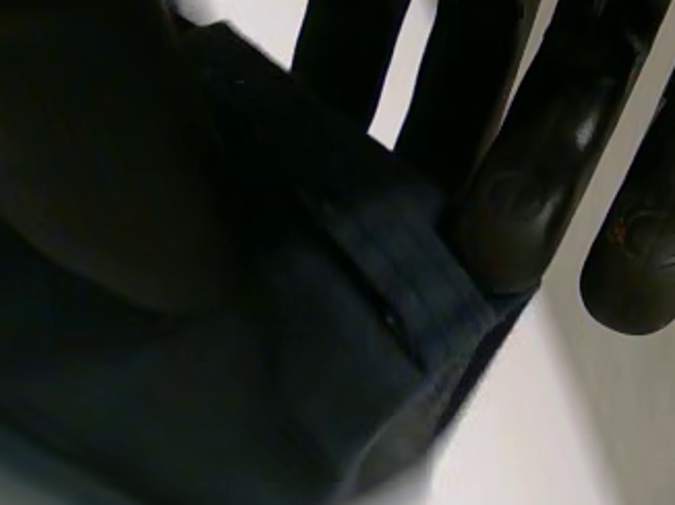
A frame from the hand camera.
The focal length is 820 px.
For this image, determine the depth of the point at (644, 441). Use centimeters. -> about 63.6 centimetres
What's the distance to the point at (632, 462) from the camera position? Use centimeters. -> about 64.3 centimetres
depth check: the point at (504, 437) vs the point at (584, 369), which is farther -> the point at (584, 369)
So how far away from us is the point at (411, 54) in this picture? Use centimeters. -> about 57.8 centimetres
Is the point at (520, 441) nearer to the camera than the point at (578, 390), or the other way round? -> the point at (520, 441)
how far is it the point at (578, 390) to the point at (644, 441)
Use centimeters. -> about 6.7 centimetres
